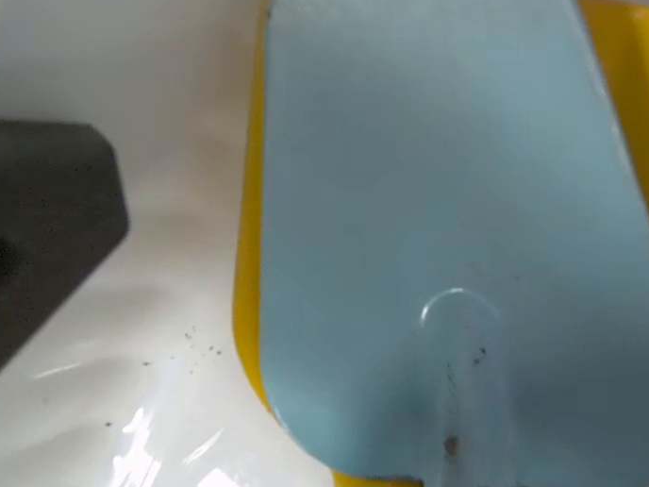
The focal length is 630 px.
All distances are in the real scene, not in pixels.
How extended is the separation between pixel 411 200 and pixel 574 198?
0.91 inches

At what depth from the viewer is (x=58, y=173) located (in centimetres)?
8.2

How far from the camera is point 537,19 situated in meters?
0.086

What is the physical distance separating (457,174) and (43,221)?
0.179ft

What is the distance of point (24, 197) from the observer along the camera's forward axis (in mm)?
79

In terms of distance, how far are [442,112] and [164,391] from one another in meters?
0.085

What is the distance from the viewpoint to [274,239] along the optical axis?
9.6 cm

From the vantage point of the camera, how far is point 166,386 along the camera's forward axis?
139 mm

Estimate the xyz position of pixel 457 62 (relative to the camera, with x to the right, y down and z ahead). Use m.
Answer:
(0.019, -0.023, 0.089)

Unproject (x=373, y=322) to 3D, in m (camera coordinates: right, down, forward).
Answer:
(0.008, 0.011, 0.095)

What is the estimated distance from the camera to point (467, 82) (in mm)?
88

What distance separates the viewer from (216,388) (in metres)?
0.138

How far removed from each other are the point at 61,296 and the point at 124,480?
0.222 feet

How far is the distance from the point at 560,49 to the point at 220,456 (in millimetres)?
102

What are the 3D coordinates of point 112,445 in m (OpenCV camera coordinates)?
(-0.044, 0.040, 0.138)

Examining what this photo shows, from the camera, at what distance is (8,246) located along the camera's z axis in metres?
0.081

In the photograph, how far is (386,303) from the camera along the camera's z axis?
9.4 cm
